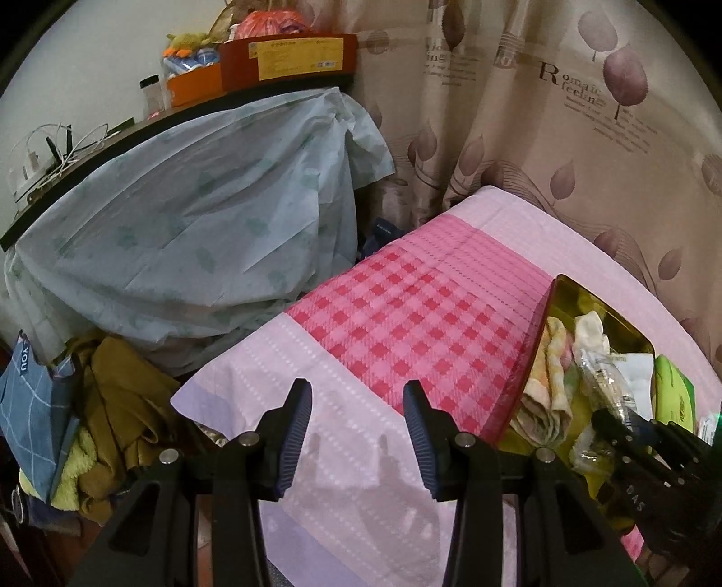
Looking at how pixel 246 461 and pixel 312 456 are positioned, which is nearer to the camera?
pixel 246 461

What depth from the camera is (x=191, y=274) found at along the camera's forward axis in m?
0.552

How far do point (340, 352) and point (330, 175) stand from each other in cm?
52.9

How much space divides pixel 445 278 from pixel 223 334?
0.611 meters

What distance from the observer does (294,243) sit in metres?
0.653

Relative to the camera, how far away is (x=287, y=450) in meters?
0.078

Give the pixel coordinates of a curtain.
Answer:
[564, 136]

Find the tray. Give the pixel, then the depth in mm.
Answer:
(582, 294), 236 mm

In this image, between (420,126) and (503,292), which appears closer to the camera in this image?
(503,292)

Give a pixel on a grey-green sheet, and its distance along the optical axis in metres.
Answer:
(203, 212), 0.518 metres

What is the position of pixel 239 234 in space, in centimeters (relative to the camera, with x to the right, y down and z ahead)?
(-27.5, -18.0, 59.7)

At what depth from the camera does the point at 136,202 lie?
379 mm

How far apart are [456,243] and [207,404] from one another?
0.367 meters

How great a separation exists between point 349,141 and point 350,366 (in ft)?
2.120

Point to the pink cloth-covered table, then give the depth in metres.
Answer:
(406, 307), 0.274 metres

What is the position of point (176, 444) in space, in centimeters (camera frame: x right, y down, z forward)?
(-38.6, 28.6, 45.3)

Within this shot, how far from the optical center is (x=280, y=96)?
1.515 ft

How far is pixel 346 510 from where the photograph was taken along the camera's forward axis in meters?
0.159

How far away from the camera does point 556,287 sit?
0.252 meters

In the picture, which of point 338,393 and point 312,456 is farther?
point 338,393

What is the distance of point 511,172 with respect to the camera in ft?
1.488
